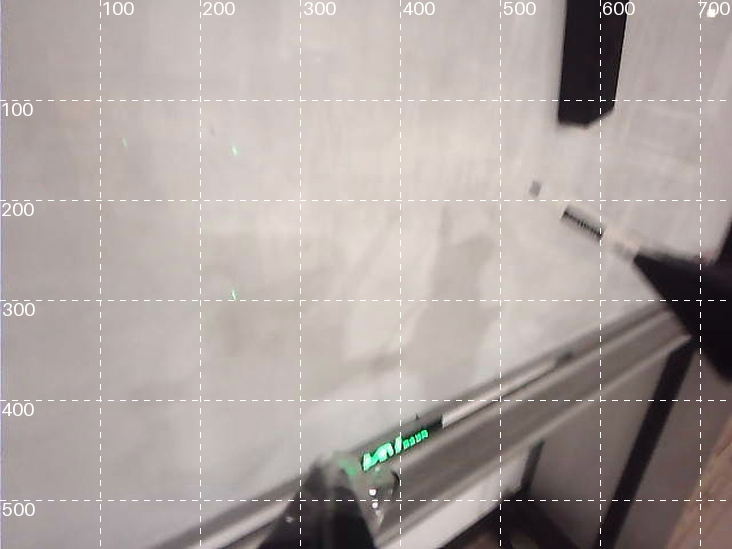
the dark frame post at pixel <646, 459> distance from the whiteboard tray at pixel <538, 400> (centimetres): 80.7
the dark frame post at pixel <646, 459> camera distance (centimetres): 125.9
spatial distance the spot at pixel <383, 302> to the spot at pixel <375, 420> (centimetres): 13.4
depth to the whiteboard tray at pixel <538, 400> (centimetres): 65.3
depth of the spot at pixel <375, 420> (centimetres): 49.2
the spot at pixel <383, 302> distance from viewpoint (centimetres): 42.4
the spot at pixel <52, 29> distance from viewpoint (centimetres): 21.0
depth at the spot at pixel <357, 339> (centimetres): 42.1
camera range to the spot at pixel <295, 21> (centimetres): 27.5
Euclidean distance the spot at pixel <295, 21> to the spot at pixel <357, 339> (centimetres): 23.8
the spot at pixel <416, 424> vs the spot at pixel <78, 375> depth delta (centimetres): 25.8
